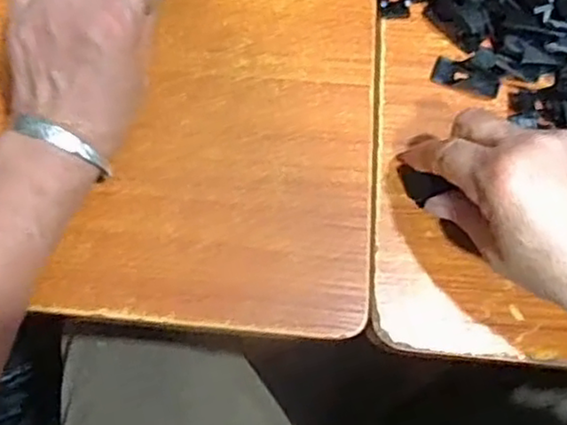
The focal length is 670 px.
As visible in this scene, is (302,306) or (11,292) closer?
(11,292)

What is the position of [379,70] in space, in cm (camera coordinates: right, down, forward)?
(6.2, -9.3, 43.4)

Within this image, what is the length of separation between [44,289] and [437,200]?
0.23 meters

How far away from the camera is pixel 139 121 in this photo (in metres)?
0.42

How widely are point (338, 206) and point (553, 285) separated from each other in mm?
128

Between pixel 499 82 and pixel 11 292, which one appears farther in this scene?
pixel 499 82

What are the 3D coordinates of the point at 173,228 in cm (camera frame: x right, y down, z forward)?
(-6.6, 0.9, 40.1)

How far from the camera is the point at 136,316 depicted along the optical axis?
0.39 metres

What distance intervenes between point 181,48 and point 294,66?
0.07 meters

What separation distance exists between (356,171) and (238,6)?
0.14 m

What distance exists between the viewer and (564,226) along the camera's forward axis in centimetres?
32.1

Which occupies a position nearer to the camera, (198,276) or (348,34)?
(198,276)

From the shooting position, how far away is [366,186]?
0.41 metres

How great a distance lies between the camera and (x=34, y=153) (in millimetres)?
351

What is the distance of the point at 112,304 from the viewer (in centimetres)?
38.8

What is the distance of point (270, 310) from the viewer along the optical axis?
0.39 meters

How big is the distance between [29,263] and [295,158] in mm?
167

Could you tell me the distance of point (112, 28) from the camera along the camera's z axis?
353 millimetres

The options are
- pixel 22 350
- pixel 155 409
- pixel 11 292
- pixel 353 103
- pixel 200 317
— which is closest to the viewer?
pixel 11 292

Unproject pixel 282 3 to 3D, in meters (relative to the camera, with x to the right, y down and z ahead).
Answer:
(-0.001, -0.141, 0.444)

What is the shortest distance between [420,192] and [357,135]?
0.176 feet

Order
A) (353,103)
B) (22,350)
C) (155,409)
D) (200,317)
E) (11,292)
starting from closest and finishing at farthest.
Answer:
(11,292) → (200,317) → (353,103) → (155,409) → (22,350)

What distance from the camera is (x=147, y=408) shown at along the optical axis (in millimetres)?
472
